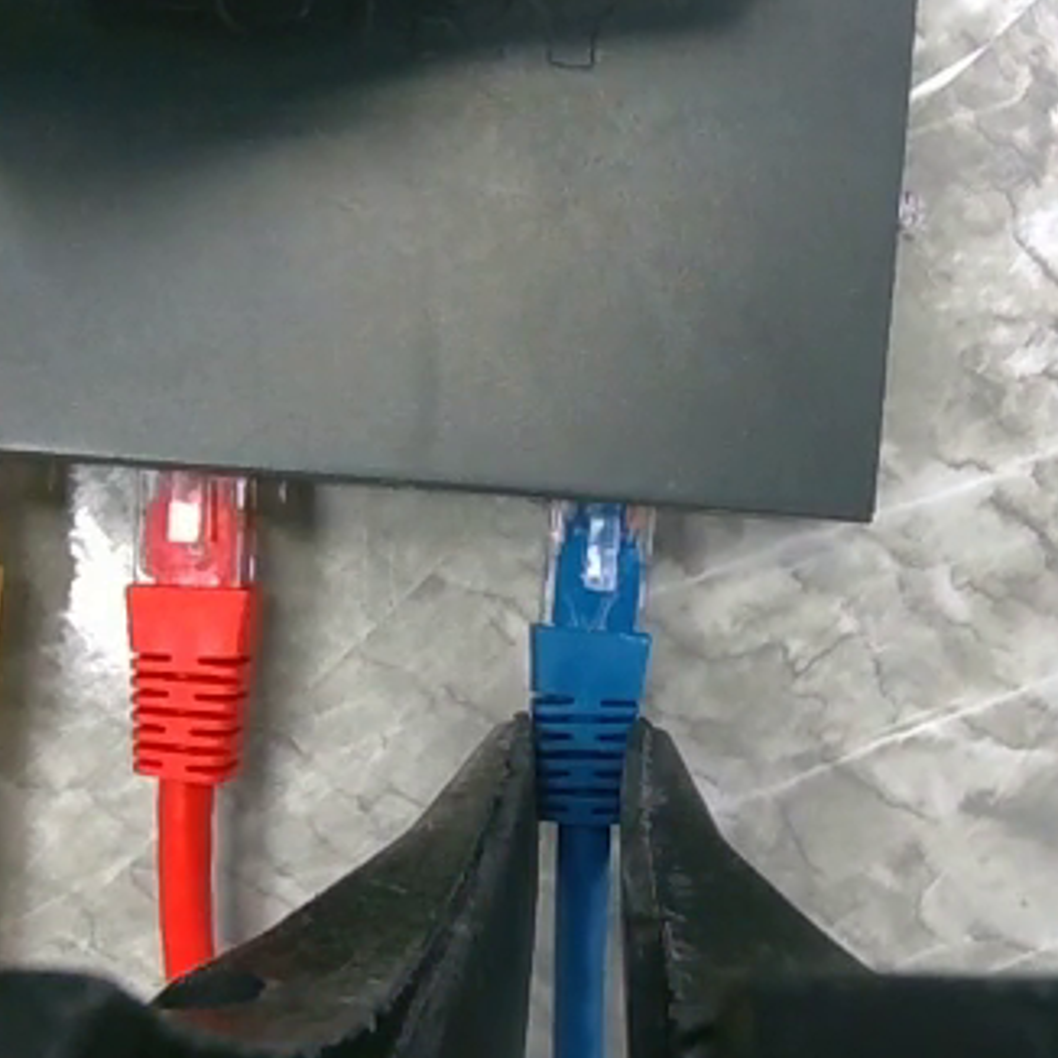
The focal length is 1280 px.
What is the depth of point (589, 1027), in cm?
15.0
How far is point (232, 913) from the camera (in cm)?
15.9
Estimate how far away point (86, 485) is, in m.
0.153
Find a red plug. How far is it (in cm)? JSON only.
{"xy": [193, 608], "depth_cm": 14.1}
